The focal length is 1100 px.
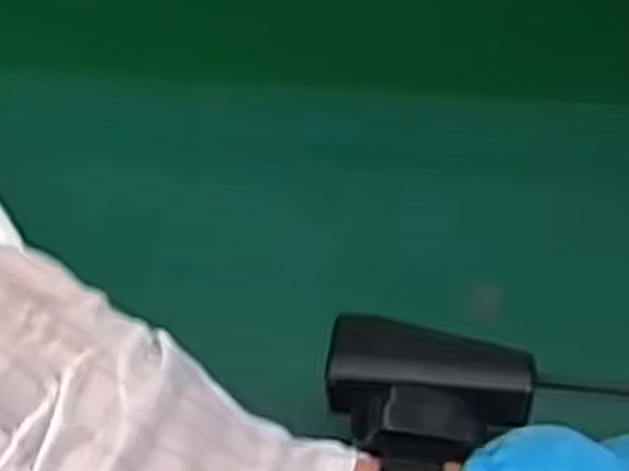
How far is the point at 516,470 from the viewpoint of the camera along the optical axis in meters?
0.352

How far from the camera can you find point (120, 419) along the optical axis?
1.112 feet

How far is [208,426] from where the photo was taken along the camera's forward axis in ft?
1.190

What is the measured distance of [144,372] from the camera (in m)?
0.354

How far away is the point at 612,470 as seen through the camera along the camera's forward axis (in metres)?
0.348

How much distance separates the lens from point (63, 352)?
0.345 metres

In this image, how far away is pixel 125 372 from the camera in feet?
1.153

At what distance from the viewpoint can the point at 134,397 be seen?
0.344 meters

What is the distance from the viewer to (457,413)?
36.1 centimetres
